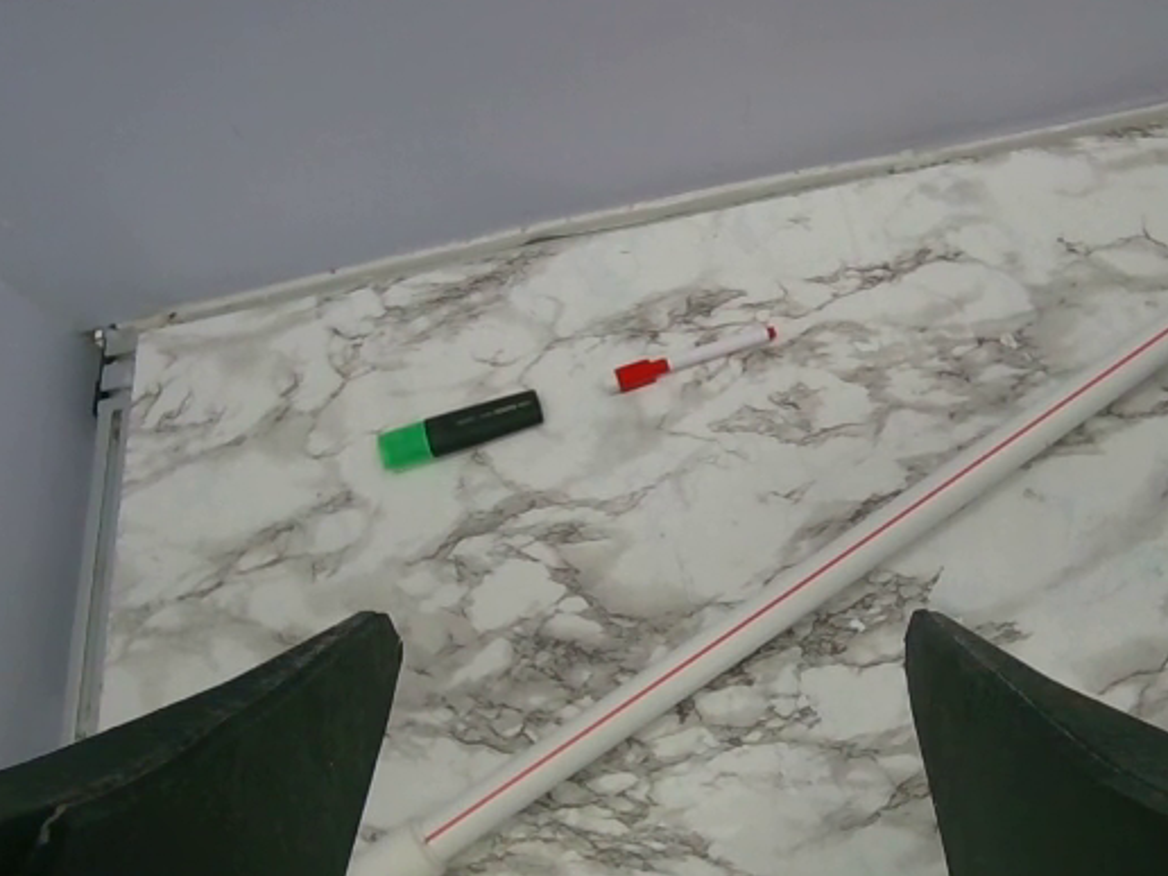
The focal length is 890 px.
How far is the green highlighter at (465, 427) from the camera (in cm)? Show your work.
Actual size ≈ 10.5 cm
Edge pixels: (380, 455), (539, 403)
Apparent size = √((539 - 380)² + (455 - 403)²) = 167 px
Distance from the camera = focal length · actual size / apparent size = 890 · 10.5 / 167 = 56.0 cm
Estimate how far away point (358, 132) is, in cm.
53.8
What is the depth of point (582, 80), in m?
0.53
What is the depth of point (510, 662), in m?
0.51
